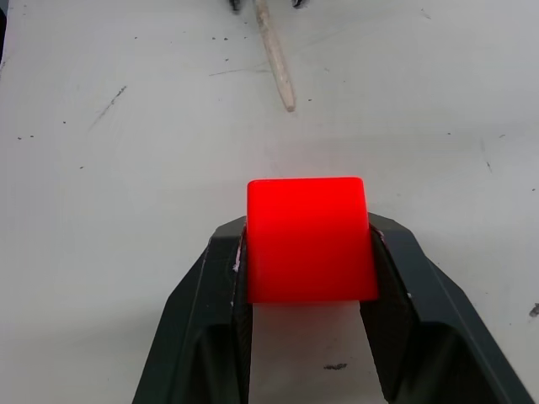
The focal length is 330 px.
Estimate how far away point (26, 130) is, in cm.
11.7
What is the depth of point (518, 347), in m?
0.092
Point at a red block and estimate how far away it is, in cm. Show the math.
Location: (309, 252)
Edge pixels: (309, 178), (312, 301)
Apparent span = sqrt((312 - 309)^2 + (301 - 178)^2) = 123 px
Physical span ≈ 2.9 cm
Distance = focal length * physical span / apparent span = 330 * 2.9 / 123 = 7.8 cm
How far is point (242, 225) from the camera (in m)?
0.084
